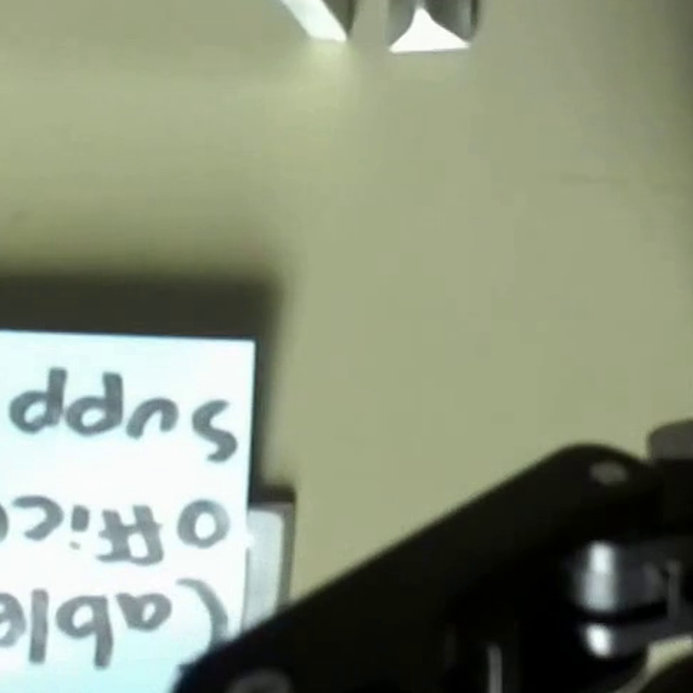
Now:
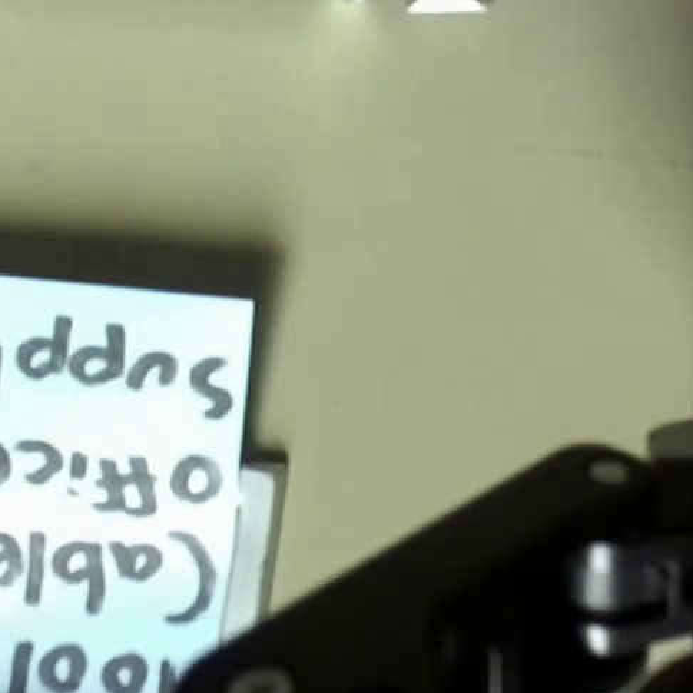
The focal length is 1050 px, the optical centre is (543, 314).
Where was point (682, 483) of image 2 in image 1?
on the gripper
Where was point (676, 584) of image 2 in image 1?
on the gripper
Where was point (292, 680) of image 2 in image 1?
on the gripper
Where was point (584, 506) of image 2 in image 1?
on the gripper
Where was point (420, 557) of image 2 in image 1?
on the gripper
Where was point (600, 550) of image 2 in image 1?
on the gripper
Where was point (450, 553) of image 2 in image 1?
on the gripper
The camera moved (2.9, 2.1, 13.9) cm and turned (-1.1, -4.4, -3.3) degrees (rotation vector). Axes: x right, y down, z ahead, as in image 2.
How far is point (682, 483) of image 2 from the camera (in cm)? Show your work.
Match in image 1: it moves with the camera, so can't triangulate
Depth ≈ 12.9 cm
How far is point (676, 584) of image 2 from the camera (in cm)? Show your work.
Match in image 1: it moves with the camera, so can't triangulate
Depth ≈ 12.4 cm
